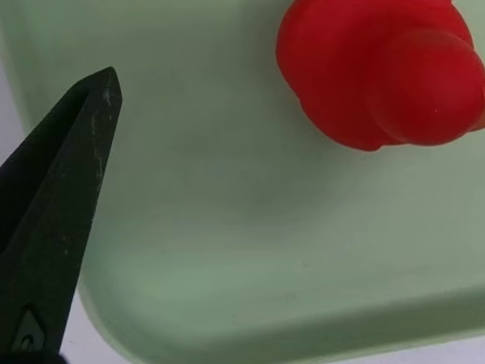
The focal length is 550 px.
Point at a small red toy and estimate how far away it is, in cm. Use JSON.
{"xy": [386, 60], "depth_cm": 11.9}
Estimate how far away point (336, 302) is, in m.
0.173
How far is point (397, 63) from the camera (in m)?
0.117
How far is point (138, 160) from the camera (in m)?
0.163
